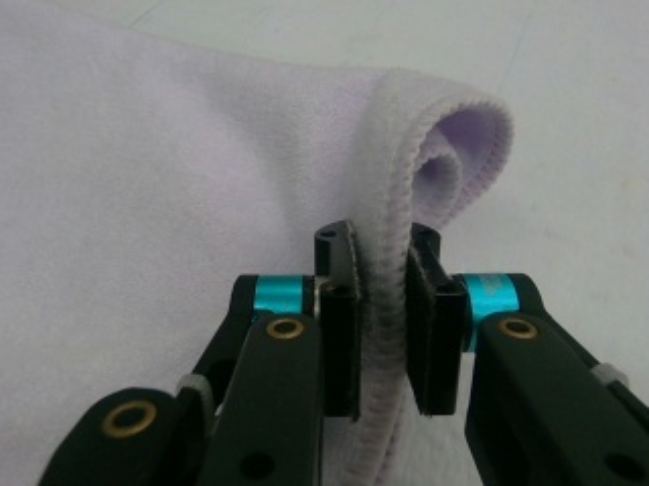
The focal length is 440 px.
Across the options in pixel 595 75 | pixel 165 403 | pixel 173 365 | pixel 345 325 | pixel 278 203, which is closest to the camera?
pixel 165 403

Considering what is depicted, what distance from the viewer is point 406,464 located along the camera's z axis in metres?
0.100

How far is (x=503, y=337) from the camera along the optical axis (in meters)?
0.066

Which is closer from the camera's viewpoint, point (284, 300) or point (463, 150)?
point (284, 300)

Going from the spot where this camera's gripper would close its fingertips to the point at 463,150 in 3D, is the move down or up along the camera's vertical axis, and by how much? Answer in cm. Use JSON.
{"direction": "up", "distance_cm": 3.7}

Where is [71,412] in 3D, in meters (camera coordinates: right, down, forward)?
(-0.073, 0.049, 0.126)

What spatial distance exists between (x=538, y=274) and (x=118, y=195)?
0.155 m

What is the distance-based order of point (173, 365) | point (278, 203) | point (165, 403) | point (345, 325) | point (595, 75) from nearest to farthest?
point (165, 403) < point (345, 325) < point (173, 365) < point (278, 203) < point (595, 75)

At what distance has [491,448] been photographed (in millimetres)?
67

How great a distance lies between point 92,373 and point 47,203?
3.16 inches

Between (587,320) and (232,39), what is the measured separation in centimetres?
20.9

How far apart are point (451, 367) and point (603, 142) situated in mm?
140

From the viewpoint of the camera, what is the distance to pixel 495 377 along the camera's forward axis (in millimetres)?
63

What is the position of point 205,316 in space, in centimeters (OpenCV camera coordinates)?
(-3.8, 2.4, 14.0)

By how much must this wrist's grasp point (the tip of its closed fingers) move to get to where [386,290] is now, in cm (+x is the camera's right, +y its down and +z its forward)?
(0.4, 0.2, -1.7)

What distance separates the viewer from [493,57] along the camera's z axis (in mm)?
205

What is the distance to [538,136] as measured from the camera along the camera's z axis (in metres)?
0.174

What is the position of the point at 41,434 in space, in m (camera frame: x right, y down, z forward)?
(-0.080, 0.054, 0.123)

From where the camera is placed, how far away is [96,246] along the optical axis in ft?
0.526

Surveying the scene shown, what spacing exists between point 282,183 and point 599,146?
0.123m

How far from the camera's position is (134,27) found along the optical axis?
24.7 cm

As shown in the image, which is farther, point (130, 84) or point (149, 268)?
point (130, 84)

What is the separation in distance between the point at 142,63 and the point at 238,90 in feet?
0.191

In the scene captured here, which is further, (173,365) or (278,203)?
(278,203)

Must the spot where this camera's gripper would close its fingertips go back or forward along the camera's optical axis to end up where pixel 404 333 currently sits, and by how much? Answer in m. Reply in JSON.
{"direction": "back", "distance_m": 0.019}

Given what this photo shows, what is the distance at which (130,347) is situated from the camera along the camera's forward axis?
0.137 m

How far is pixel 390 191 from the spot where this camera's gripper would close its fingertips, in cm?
2.5
